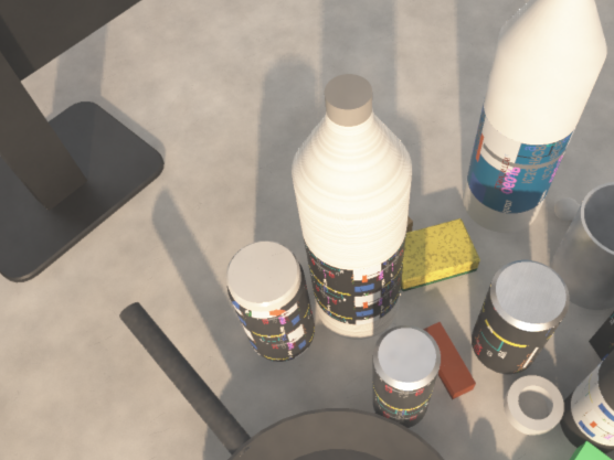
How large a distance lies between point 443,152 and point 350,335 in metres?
0.263

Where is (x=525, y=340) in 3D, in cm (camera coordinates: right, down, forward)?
(18.5, 9.4, 51.0)

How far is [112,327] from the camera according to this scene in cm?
65.9

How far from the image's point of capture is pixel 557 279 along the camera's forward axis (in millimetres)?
508

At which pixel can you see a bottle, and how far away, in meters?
[353,211], 0.425 meters

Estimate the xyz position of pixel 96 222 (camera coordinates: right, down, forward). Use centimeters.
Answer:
(-23.7, -0.9, 71.9)

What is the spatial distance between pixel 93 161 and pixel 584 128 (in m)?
0.600

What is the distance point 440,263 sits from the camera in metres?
0.634

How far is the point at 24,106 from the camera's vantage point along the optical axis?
0.630 m

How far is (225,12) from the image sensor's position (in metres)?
0.900

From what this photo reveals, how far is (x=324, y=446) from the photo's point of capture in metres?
0.567

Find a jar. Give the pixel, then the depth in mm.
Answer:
(272, 300), 507 mm

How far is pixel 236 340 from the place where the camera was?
638mm

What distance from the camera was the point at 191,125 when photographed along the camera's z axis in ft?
2.606

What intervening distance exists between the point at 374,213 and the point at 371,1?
1.843 feet

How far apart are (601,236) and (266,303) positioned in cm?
37.8

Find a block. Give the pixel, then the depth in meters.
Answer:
[451,364], 0.582 meters
